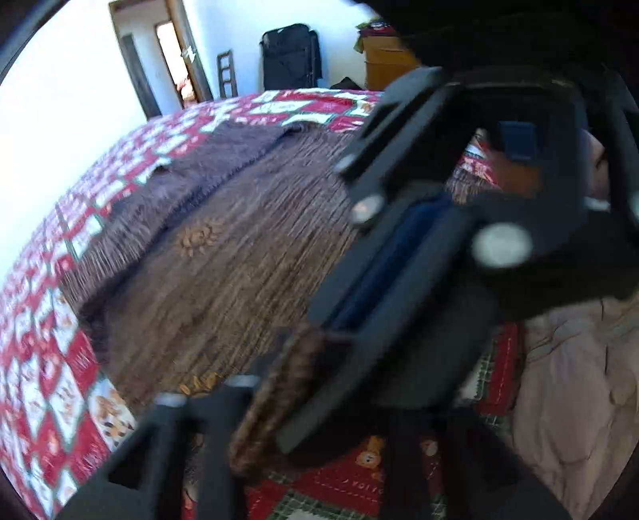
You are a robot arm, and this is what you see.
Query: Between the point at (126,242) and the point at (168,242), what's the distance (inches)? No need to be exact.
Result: Around 3 inches, point to point.
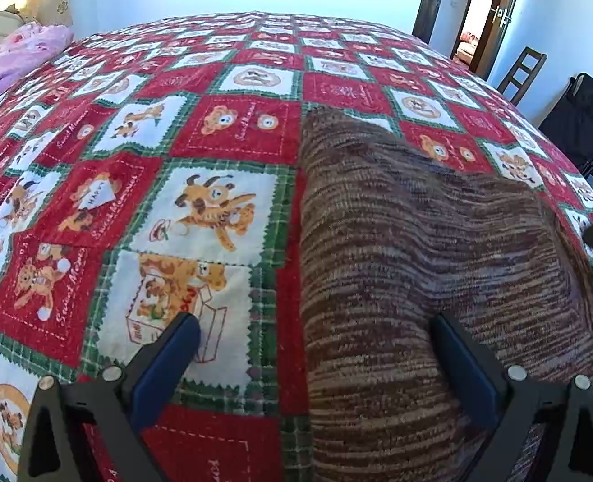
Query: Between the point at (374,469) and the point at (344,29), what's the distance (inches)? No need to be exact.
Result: Around 30 inches, point to point.
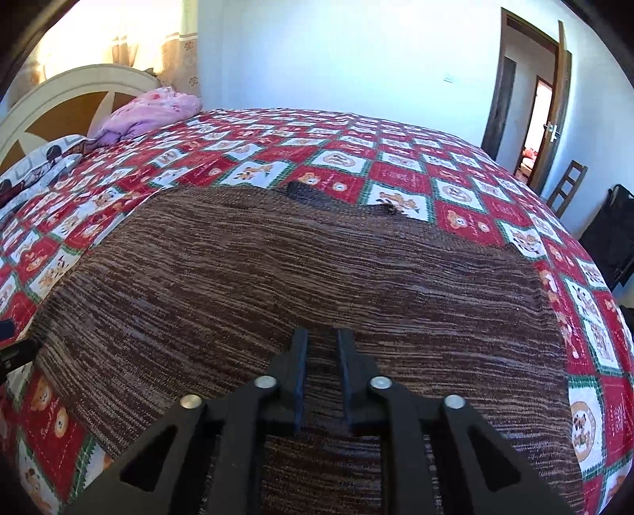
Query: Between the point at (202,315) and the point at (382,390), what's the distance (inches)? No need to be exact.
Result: Around 4 inches, point to point.
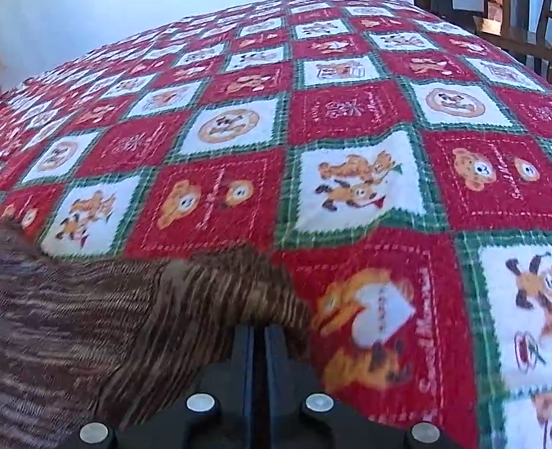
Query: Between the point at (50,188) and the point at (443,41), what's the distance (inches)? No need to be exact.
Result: Around 17 inches, point to point.
